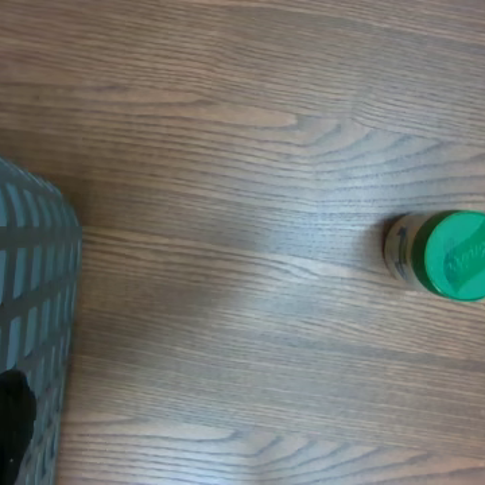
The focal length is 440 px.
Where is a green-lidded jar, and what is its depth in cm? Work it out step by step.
Pixel: (447, 248)
Endpoints: (447, 212), (447, 297)
Size in pixels = 297 - 212 = 85 px
Real size: about 6.0 cm
Distance = focal length * real size / size in pixels = 440 * 6.0 / 85 = 31.1 cm
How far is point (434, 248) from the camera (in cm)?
30.7
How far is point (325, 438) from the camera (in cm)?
39.8
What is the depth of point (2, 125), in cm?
36.6
